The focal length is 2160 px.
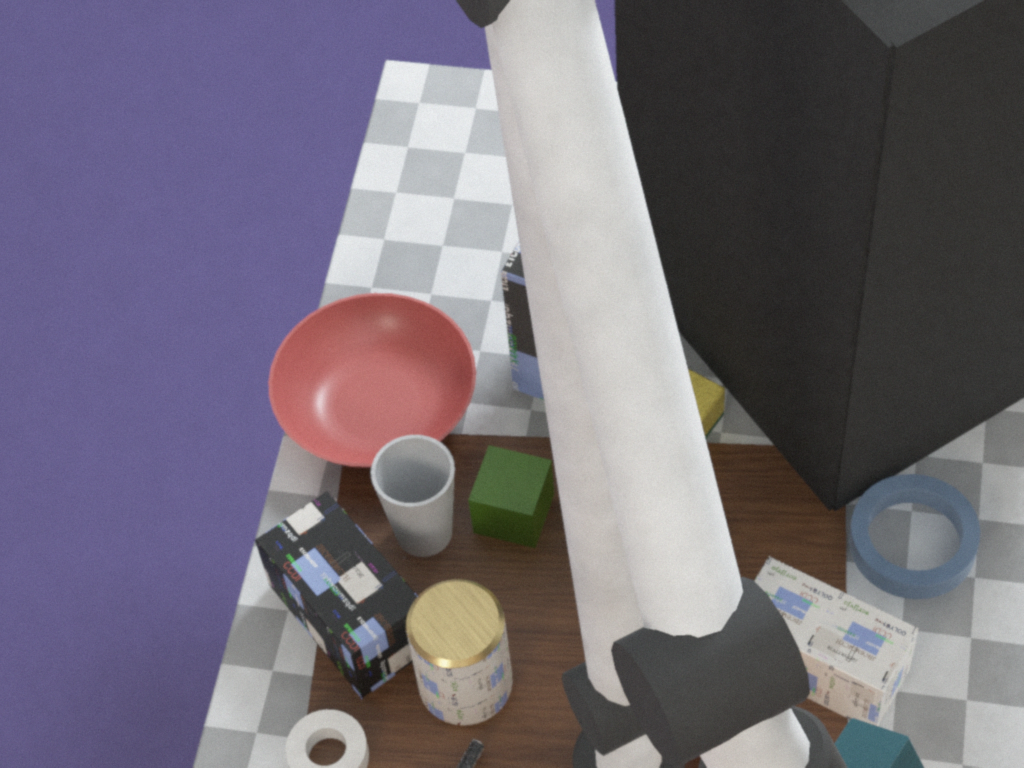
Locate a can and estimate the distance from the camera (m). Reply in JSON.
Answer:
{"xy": [460, 651], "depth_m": 1.604}

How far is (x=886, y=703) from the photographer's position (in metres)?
1.653

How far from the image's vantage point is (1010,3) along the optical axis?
1.346m

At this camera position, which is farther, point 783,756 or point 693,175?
point 693,175

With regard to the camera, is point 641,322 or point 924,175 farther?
point 924,175

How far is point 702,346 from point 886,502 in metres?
0.209

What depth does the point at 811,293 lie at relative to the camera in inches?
62.69

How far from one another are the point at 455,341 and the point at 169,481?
0.922 metres

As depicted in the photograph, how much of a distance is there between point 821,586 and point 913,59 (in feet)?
1.585

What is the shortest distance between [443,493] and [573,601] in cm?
14.6

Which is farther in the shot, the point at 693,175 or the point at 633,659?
the point at 693,175

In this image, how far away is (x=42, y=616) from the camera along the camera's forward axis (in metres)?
2.583

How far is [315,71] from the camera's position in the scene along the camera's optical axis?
3036 millimetres

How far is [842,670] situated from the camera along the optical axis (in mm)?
1618

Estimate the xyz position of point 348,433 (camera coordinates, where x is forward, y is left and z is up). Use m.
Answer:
(1.841, 0.139, -0.042)

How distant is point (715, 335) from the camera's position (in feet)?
5.936

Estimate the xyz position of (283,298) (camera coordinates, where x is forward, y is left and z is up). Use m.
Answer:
(2.822, 0.298, 0.112)

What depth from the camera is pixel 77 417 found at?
107.77 inches
